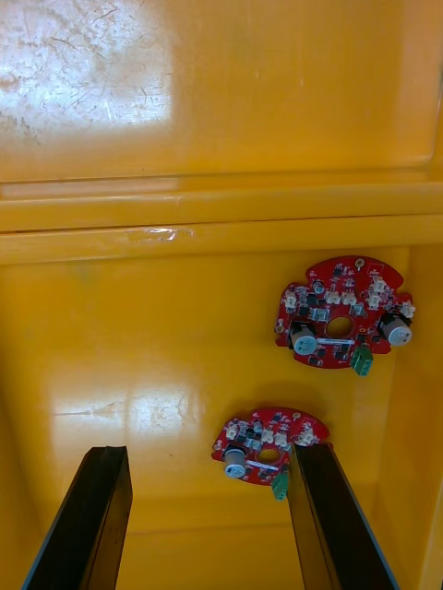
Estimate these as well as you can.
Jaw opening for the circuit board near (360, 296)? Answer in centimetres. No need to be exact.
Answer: roughly 8 centimetres
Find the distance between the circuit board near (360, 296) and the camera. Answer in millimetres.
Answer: Depth: 241 millimetres.
